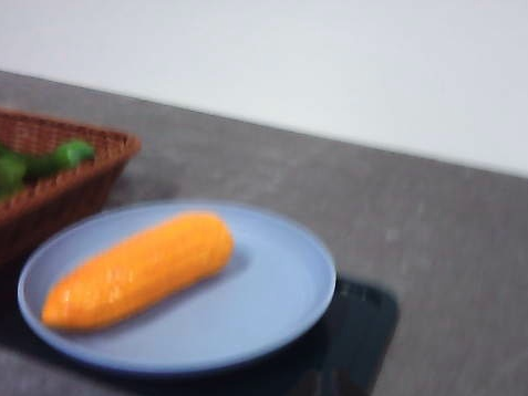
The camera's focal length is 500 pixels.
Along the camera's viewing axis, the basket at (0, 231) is 33.2 cm out.
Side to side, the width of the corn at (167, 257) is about 4.4 cm.
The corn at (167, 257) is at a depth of 32.2 cm.
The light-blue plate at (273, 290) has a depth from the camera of 36.3 cm.
